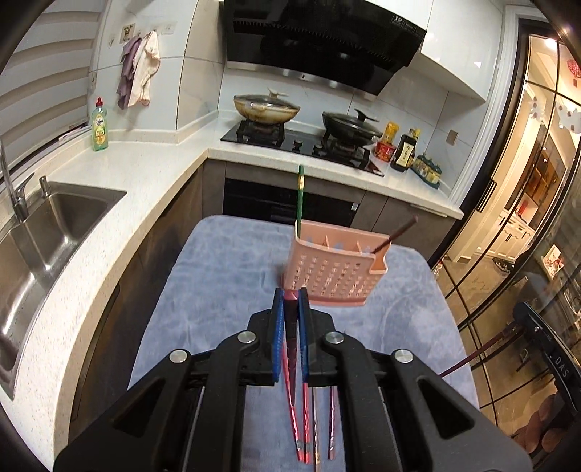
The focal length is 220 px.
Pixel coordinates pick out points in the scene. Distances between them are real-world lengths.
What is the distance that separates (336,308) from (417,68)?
1430 mm

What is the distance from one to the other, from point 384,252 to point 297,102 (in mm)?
1140

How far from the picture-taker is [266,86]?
1.10m

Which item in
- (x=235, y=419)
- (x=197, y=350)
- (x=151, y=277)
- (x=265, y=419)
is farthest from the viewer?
(x=151, y=277)

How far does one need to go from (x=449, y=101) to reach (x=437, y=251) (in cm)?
105.7

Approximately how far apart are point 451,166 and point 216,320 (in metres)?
1.46

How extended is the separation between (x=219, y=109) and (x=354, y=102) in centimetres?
83.8

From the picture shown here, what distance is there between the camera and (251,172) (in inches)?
33.89

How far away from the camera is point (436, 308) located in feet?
1.56

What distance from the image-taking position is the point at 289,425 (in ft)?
0.80

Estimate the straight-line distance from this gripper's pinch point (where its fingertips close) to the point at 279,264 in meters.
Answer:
0.37

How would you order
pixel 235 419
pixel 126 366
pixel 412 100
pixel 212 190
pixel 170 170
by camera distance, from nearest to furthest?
pixel 235 419 < pixel 126 366 < pixel 170 170 < pixel 212 190 < pixel 412 100

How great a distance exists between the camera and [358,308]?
0.44 meters

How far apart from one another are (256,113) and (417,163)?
1.09m

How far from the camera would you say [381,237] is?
1.336ft

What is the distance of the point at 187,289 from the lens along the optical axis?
1.281ft

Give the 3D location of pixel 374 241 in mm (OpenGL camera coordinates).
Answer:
(161, -12, -413)

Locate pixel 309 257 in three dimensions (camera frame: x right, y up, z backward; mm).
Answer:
(29, -35, -357)

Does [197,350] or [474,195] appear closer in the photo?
[197,350]

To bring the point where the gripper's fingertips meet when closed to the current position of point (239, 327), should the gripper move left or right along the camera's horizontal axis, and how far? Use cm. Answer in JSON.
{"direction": "left", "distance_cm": 9.0}

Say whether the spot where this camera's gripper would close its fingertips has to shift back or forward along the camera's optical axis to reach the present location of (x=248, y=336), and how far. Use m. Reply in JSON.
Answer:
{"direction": "back", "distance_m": 0.055}

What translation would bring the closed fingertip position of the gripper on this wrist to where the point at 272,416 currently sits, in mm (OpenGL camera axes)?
(-27, -234, -119)

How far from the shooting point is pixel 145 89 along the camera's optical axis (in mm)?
578

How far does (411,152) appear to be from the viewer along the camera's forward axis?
3.559 ft

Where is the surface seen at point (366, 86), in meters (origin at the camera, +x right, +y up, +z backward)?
(0.430, 0.853, -1.016)

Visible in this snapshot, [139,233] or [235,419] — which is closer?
[235,419]

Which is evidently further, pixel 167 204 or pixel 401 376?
pixel 167 204
